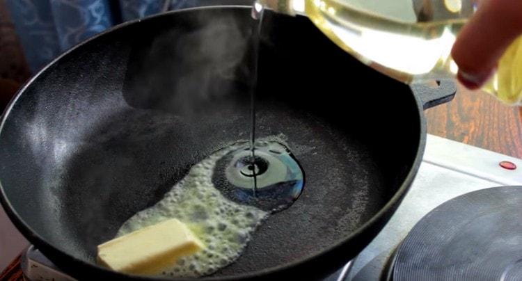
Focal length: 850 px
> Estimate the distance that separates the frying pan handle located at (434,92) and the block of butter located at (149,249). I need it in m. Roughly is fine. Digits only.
0.22
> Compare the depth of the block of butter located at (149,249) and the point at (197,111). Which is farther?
point at (197,111)
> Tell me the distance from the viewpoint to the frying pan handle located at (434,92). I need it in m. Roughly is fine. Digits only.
0.58
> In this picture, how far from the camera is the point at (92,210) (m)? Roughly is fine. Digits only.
0.58
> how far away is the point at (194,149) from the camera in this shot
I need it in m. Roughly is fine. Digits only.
0.63
